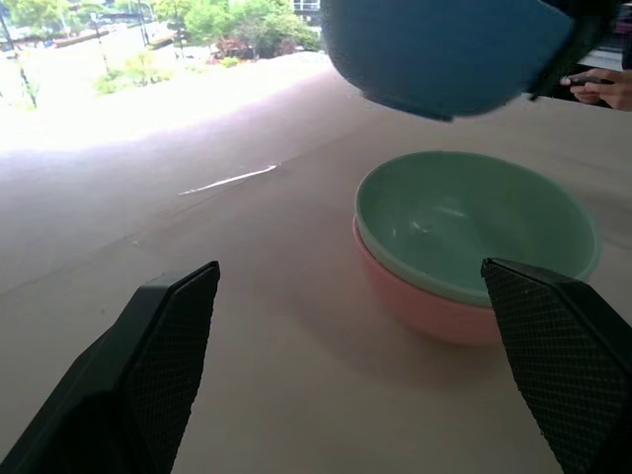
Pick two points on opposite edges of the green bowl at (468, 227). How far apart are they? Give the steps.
Real size ≈ 12.8 cm
Edge pixels: (356, 200), (599, 260)
Size in pixels = √((599 − 356)² + (260 − 200)²) = 250 px
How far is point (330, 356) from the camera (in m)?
0.221
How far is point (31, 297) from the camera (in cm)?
26.4
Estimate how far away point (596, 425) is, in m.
0.062
